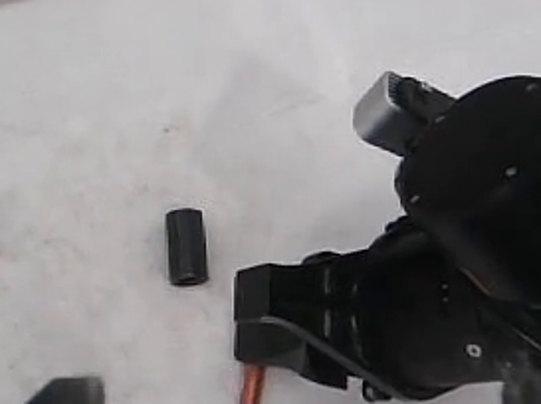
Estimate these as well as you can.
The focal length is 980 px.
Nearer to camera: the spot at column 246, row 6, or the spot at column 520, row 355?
spot at column 520, row 355
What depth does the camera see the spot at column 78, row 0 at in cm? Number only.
48.7
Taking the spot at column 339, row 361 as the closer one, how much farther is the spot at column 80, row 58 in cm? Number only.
8.1
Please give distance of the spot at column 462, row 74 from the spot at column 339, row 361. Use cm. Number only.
26.5
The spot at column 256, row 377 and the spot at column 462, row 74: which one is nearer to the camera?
spot at column 256, row 377
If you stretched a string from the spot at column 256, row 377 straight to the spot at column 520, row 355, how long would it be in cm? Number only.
15.9
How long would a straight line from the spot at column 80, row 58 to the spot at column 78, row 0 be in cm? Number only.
3.3
